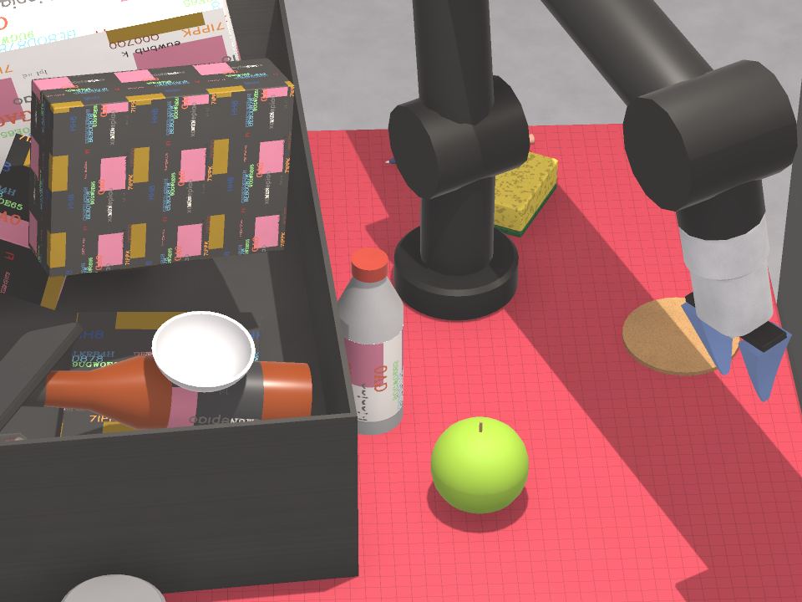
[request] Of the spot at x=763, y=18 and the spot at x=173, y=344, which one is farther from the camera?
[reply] It would be the spot at x=763, y=18.
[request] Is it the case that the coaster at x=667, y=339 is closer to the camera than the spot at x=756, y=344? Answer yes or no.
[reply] No.
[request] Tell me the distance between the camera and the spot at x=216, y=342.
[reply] The depth is 7.6 feet.
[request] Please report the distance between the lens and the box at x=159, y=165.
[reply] 7.6 feet from the camera.
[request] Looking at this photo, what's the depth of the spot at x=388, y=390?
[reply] Depth: 7.9 feet.
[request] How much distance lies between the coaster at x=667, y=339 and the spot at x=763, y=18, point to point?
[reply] Roughly 6.1 feet in a straight line.
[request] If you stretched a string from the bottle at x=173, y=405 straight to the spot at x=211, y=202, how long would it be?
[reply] Close to 0.6 feet.
